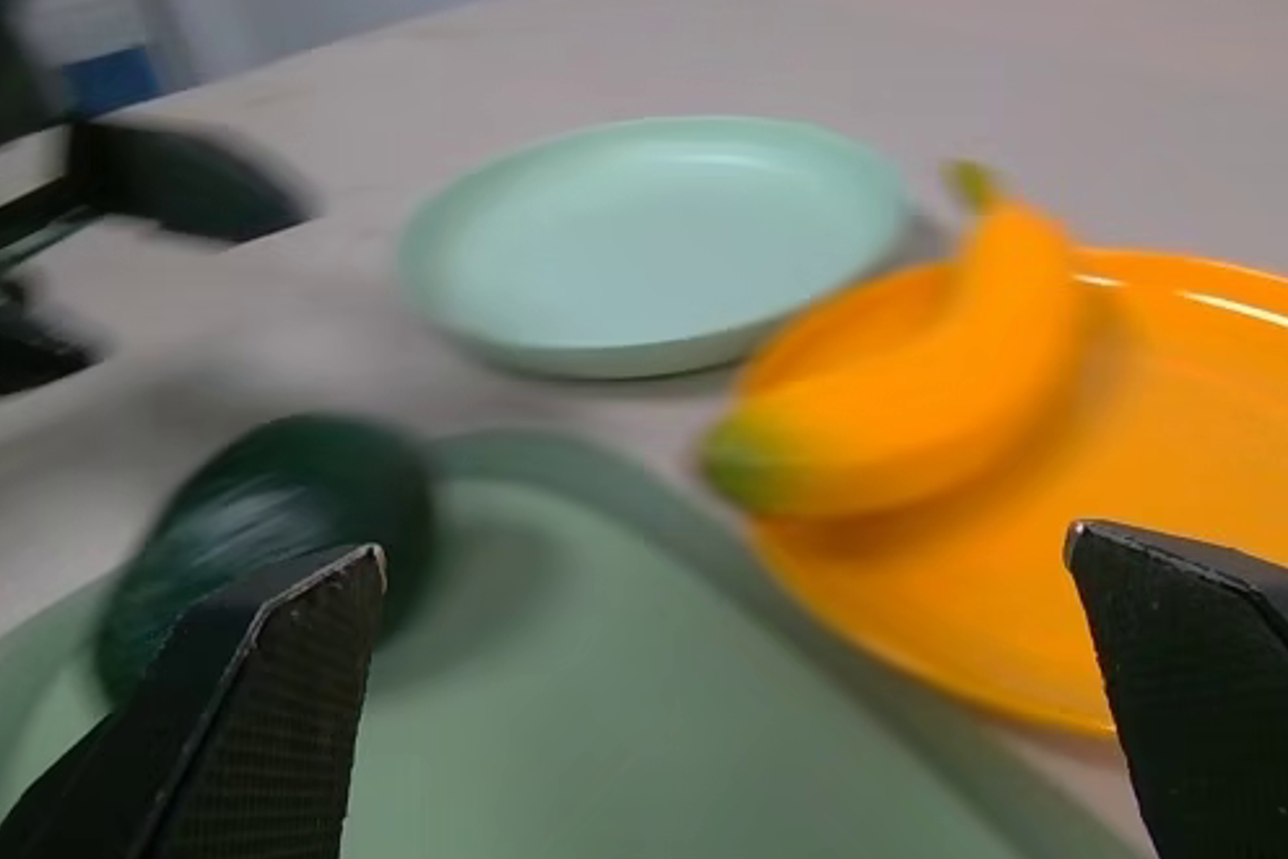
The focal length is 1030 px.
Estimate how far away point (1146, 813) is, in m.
0.088
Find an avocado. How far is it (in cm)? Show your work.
Pixel: (312, 481)
Endpoints: (118, 577), (435, 507)
Size in pixels = √((435 - 118)² + (577 - 507)²) = 325 px
Physical size ≈ 7.0 cm
Distance = focal length · physical size / size in pixels = 1030 · 7.0 / 325 = 22.2 cm
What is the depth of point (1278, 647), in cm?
7.1
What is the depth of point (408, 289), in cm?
37.0
